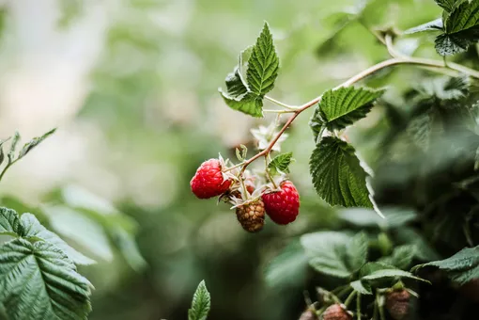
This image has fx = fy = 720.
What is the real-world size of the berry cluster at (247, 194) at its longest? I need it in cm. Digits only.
4.9
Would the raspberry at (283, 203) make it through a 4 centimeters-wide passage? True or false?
True.
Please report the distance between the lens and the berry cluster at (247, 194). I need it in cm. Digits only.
32.1
